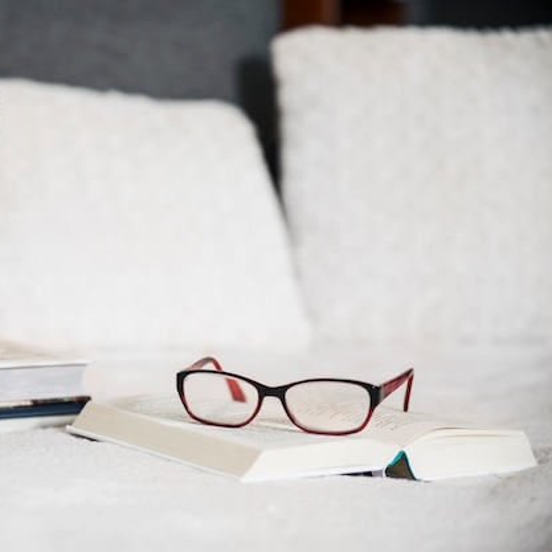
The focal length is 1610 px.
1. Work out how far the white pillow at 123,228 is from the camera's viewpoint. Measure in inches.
61.1
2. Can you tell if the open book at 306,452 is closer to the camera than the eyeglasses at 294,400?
yes
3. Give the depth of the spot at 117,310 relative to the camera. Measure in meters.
1.513
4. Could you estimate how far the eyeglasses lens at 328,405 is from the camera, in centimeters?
99.4
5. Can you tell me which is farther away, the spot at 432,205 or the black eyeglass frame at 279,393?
spot at 432,205
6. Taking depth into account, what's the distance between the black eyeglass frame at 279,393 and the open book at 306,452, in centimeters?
5.4
